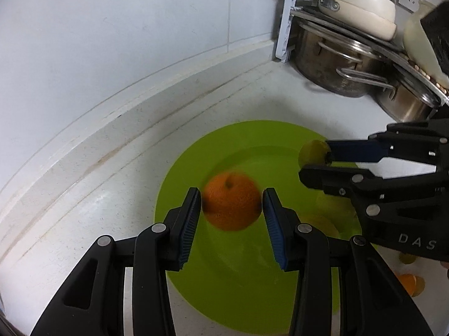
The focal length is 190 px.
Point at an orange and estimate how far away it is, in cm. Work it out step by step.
Position in the image: (231, 197)
Opposite edges: (202, 201), (261, 201)
Size in the image = 261 − 202 = 59 px
True size ≈ 3.4 cm
Depth = focal length × true size ÷ size in the image = 190 × 3.4 ÷ 59 = 10.9 cm
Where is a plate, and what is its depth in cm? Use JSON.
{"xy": [233, 279], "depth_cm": 12.4}
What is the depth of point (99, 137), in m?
0.179
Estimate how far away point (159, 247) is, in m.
0.066
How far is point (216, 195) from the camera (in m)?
0.103
